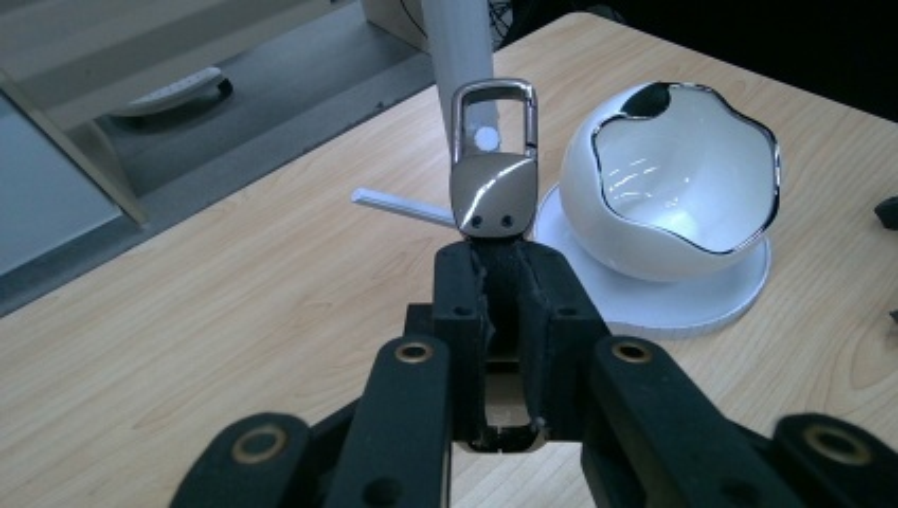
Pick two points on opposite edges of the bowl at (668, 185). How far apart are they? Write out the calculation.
Real size ≈ 13.4 cm
Edges: (560, 182), (778, 182)
Apparent size = 778 − 560 = 218 px
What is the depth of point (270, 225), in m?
0.428
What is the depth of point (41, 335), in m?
0.382
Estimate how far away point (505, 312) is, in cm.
10.6
